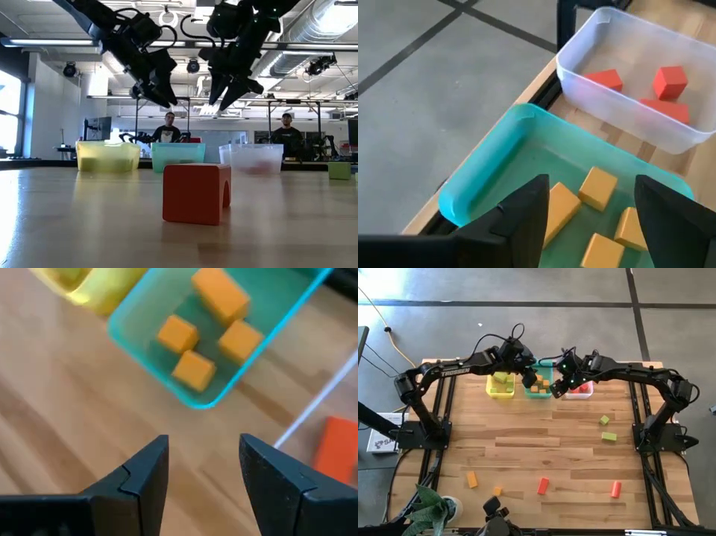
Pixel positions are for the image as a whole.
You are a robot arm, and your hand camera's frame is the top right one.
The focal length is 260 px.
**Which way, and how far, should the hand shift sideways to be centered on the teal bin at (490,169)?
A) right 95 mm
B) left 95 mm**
B

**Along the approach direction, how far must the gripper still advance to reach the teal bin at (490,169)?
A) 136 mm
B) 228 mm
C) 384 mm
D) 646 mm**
A

